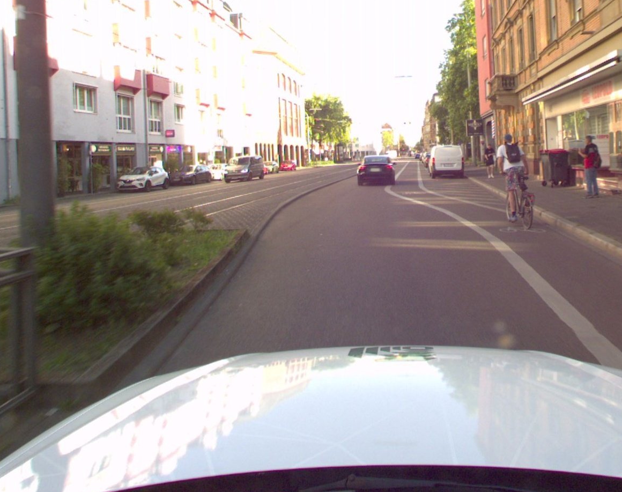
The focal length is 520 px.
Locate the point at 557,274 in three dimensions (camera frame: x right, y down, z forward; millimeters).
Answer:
(3087, 373, 6284)

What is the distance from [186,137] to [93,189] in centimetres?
1393

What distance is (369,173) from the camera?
24.1 metres

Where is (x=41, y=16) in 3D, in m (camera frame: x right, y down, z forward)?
(-2.36, -2.01, 4.70)

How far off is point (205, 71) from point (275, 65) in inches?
1014

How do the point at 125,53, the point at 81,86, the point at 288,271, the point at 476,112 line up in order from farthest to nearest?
the point at 476,112 > the point at 125,53 > the point at 81,86 > the point at 288,271

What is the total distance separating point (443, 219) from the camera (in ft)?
39.7

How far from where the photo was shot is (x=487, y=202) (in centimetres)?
1584

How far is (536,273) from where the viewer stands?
647 centimetres

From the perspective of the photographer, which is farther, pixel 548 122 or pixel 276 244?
pixel 548 122

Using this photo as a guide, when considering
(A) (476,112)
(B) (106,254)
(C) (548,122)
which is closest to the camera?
(B) (106,254)

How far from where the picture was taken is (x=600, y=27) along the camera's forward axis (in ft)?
42.5

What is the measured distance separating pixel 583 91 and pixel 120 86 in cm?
2887

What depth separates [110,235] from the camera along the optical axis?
5.15 m

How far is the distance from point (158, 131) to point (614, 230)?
37686mm

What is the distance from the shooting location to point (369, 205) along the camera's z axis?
1581 cm

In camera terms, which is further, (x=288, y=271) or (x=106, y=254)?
(x=288, y=271)

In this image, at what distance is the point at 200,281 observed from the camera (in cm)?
607

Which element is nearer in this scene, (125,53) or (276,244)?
(276,244)

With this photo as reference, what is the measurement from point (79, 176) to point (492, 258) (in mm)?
34766

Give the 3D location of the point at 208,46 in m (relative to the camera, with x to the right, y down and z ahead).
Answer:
(-9.35, -18.14, 47.45)

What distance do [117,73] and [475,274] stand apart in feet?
109

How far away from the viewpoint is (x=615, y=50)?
40.0 feet
